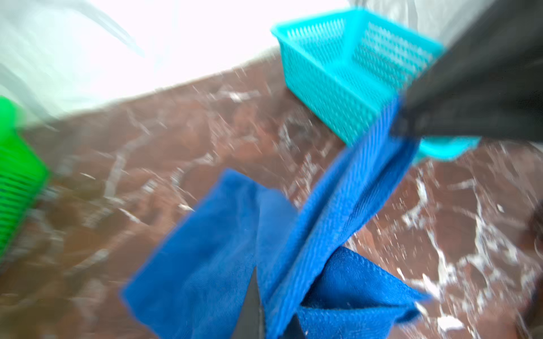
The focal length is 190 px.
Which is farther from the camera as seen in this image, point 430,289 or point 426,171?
point 426,171

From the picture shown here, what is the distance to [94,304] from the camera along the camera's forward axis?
20.4 cm

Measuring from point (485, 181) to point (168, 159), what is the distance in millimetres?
527

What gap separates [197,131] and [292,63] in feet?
0.701

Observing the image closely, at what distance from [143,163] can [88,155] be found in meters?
0.092

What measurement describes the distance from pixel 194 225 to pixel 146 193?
9.3 cm

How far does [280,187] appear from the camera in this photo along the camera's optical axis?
0.293 meters

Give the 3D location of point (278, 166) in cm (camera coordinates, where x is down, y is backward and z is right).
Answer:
(-0.3, -31.4, 1.4)

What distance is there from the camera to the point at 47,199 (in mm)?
265

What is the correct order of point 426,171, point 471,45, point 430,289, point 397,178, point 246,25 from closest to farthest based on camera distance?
1. point 471,45
2. point 397,178
3. point 430,289
4. point 426,171
5. point 246,25

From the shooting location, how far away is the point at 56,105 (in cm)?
36.6

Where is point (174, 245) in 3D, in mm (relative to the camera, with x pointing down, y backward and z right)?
(88, -235, -118)

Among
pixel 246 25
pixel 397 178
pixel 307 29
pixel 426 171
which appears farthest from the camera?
pixel 246 25

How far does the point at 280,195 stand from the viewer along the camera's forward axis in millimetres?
284

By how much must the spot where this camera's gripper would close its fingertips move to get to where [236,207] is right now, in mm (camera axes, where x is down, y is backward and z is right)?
(0, -171, -46)

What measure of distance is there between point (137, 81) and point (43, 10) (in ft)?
0.471

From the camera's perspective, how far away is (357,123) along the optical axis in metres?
0.289

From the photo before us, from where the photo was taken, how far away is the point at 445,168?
0.330 metres

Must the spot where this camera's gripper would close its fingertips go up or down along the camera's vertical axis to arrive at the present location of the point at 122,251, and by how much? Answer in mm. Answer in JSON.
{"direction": "down", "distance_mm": 45}

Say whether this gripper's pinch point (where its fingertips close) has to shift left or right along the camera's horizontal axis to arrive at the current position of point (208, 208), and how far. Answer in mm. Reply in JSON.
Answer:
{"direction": "left", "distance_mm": 85}

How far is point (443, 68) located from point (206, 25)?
18.61 inches

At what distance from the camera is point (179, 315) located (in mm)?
200

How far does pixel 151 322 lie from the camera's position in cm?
19.7

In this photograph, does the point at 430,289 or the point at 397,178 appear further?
the point at 430,289

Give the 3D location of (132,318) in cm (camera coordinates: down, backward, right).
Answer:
(14.7, -19.9, -14.5)

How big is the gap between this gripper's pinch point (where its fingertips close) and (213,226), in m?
0.172

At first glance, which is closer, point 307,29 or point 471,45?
point 471,45
